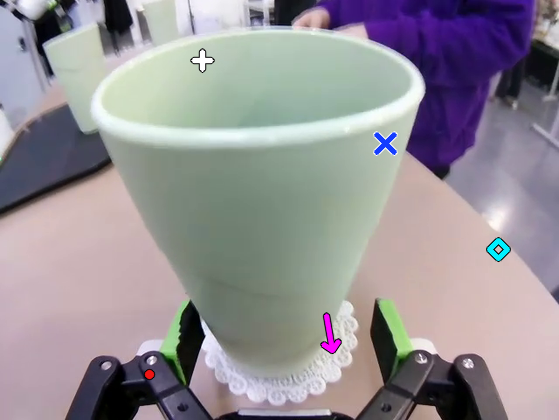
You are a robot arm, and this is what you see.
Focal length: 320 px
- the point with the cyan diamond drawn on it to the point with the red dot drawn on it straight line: 25 cm
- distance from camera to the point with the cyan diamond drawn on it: 21 cm
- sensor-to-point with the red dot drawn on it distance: 8 cm
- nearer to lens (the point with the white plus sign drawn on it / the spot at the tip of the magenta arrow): the point with the white plus sign drawn on it
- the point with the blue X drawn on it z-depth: 6 cm
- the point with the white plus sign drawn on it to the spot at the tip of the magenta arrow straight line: 16 cm
